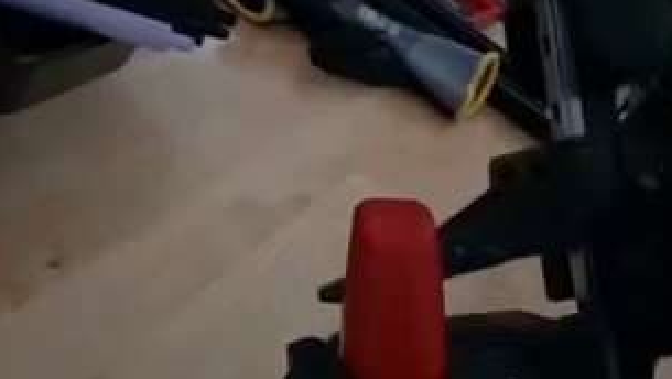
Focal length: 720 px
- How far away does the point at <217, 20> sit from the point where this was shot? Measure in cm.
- Approximately 29.8 centimetres
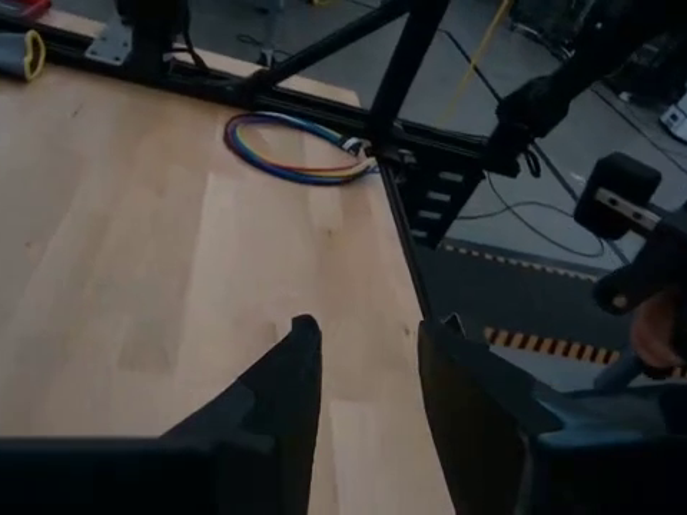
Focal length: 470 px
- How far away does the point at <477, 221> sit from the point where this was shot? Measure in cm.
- Approximately 221.4 centimetres
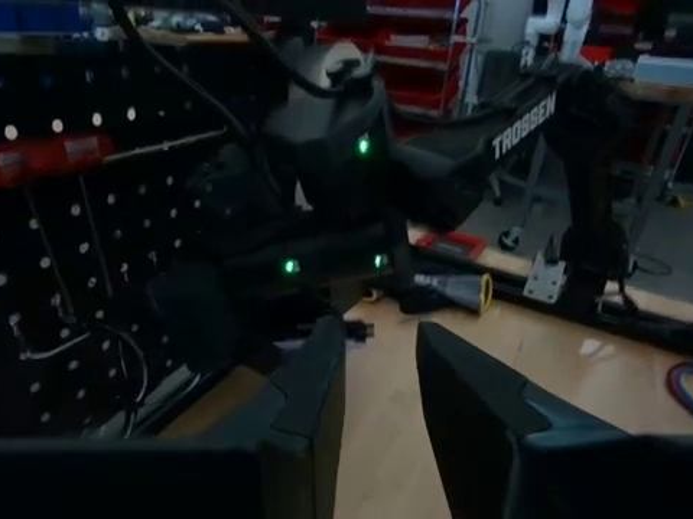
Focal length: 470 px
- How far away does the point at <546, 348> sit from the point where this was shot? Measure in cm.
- Approximately 65.7 centimetres
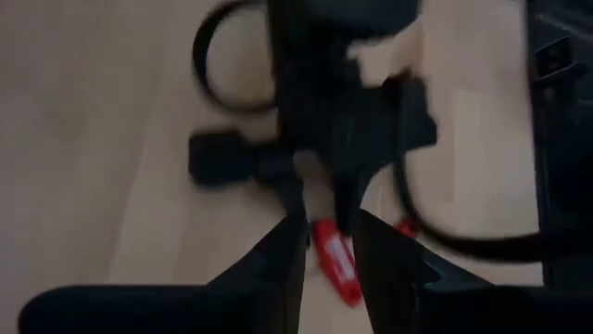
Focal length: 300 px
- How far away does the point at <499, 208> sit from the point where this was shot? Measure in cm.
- Approximately 32.6 centimetres
